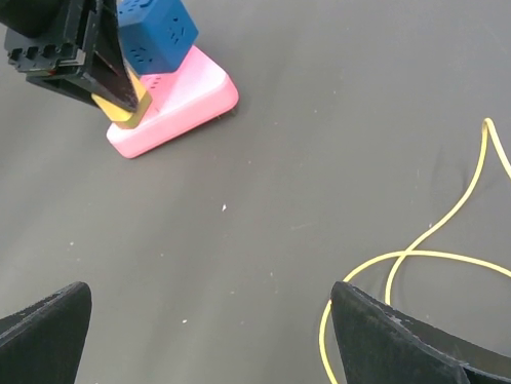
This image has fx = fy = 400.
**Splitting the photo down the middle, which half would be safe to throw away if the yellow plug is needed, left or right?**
Right

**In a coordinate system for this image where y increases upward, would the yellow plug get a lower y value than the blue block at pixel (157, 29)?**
Yes

